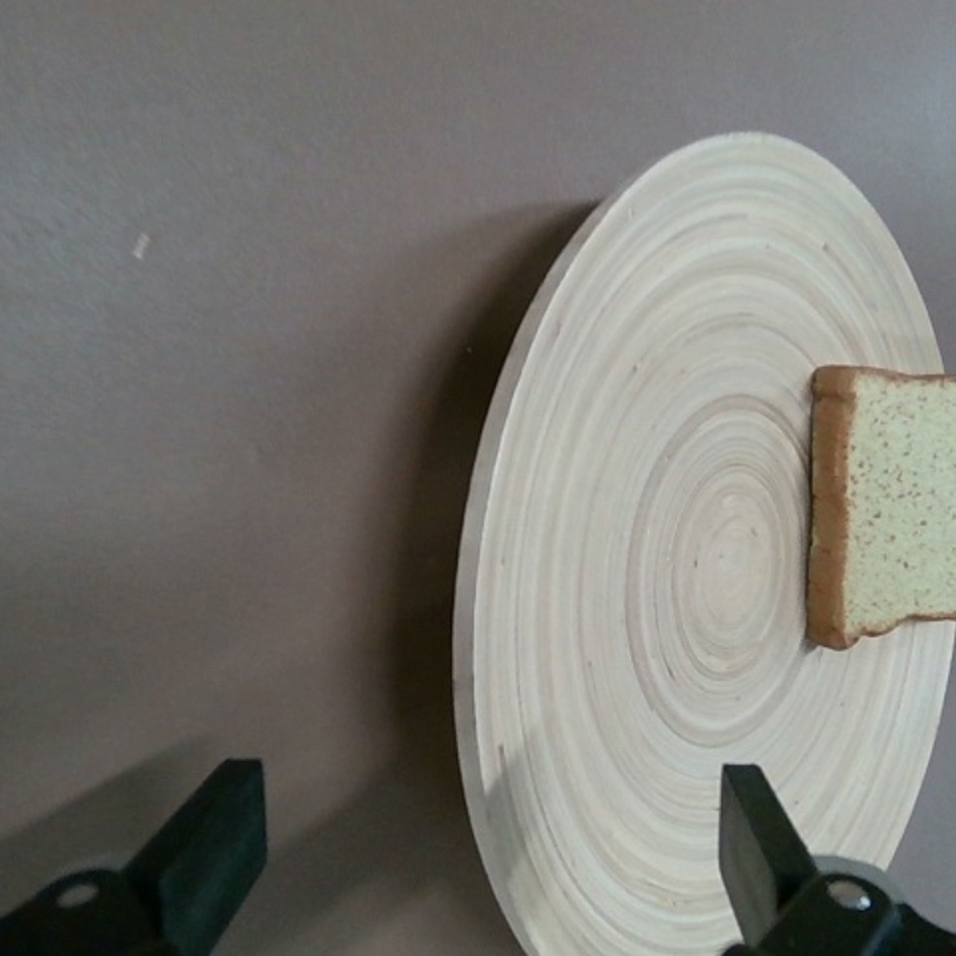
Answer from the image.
So in this shot, is the bread near [933, 502] right or left of the plate near [638, 660]?
[1] left
[2] right
2
Would the fingertips end up beyond the bread near [933, 502] if the gripper moved forward exactly 11 centimeters?
[1] No
[2] Yes
1
Down or up: in the picture, where is the plate near [638, 660] compared with the bread near [933, 502]?
[1] down
[2] up
1
